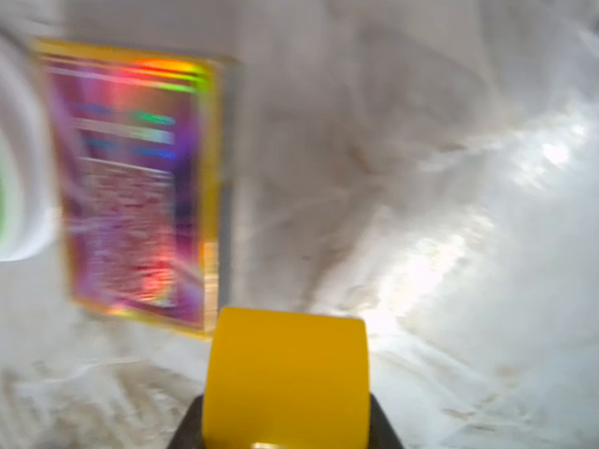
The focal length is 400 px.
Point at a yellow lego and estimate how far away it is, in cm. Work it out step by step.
Location: (286, 386)
Endpoints: (202, 426), (367, 436)
Size in the image = sqrt((367 - 202)^2 + (436 - 426)^2) = 165 px
Actual size ≈ 3.1 cm
Depth = focal length * actual size / size in the image = 400 * 3.1 / 165 = 7.5 cm
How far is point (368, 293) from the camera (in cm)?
13.7
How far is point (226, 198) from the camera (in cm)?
13.8
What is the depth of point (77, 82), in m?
0.12
